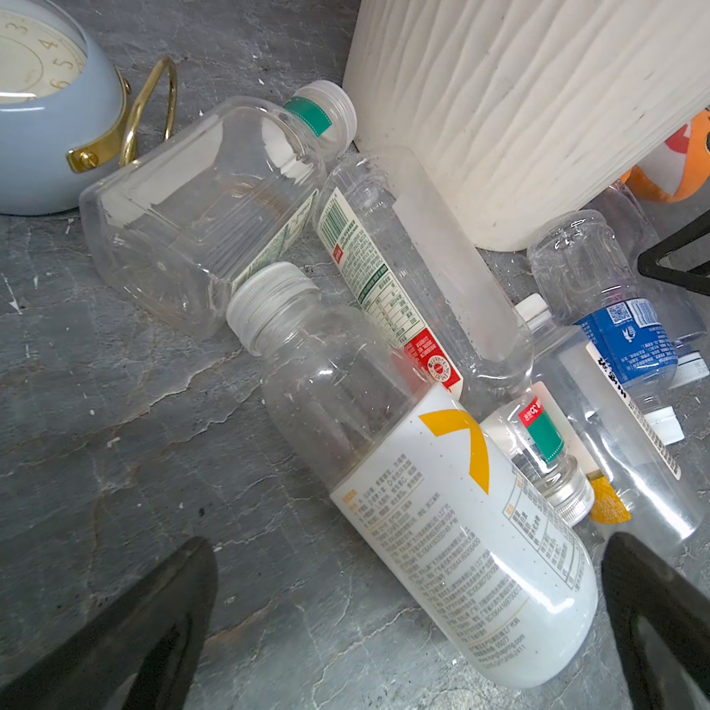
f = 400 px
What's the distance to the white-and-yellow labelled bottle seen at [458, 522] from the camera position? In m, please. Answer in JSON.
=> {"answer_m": 0.144}
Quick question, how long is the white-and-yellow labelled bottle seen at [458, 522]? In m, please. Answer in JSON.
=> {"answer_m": 0.185}
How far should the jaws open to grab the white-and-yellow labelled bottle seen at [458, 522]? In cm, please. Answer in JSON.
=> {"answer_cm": 6.1}
